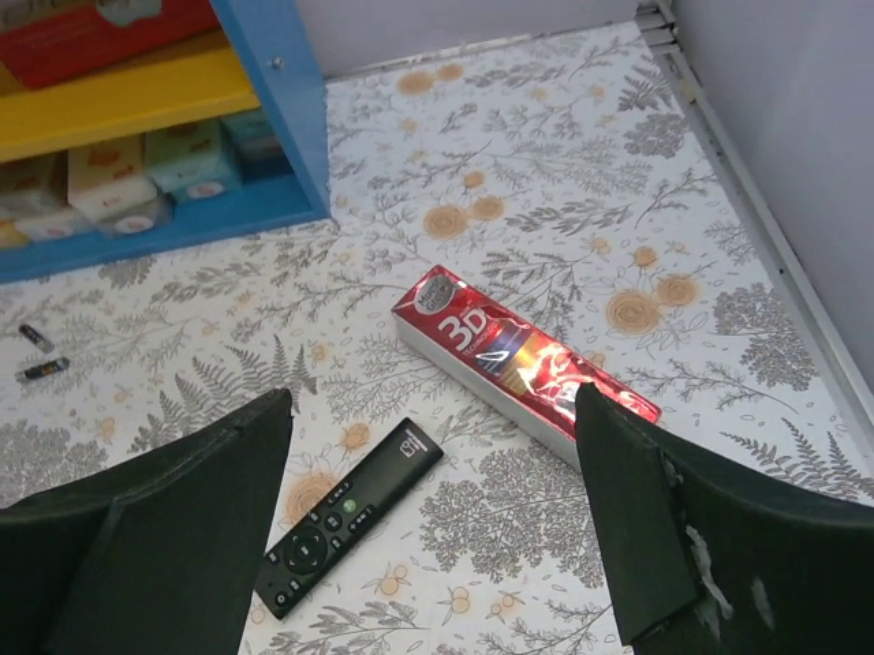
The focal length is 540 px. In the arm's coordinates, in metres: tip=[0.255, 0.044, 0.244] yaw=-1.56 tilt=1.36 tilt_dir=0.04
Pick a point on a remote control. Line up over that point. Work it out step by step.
Remote control: pixel (404, 456)
Spot straight below the gripper: (482, 529)
Gap right in the image: about -0.052 m
Gap up in the image: about 0.048 m
Image right, in the arm's axes = (cos(yaw), sin(yaw)) = (cos(-1.56), sin(-1.56)) = (0.011, -1.000)
Image up, in the arm's axes = (-sin(yaw), cos(yaw)) = (1.000, 0.011)
Move = gap right * image right + gap up * image up = -0.052 * (0.011, -1.000) + 0.048 * (1.000, 0.011) = (0.047, 0.053) m
New position = tip + move = (0.255, 0.044) + (0.047, 0.053) = (0.302, 0.097) m
Distance to move = sqrt(0.047^2 + 0.053^2) = 0.071 m
Lined up to begin with (within 0.02 m)? 0.071 >= 0.02, so no
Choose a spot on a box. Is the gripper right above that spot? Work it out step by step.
Box: pixel (529, 375)
Spot straight below the gripper: (482, 529)
Gap right in the image: about 0.036 m
Gap up in the image: about 0.092 m
Image right, in the arm's axes = (cos(yaw), sin(yaw)) = (cos(-1.56), sin(-1.56)) = (0.011, -1.000)
Image up, in the arm's axes = (-sin(yaw), cos(yaw)) = (1.000, 0.011)
Move = gap right * image right + gap up * image up = 0.036 * (0.011, -1.000) + 0.092 * (1.000, 0.011) = (0.092, -0.035) m
New position = tip + move = (0.255, 0.044) + (0.092, -0.035) = (0.347, 0.009) m
Distance to move = sqrt(0.092^2 + (-0.035)^2) = 0.098 m
Lined up (within 0.02 m)? 0.098 >= 0.02, so no
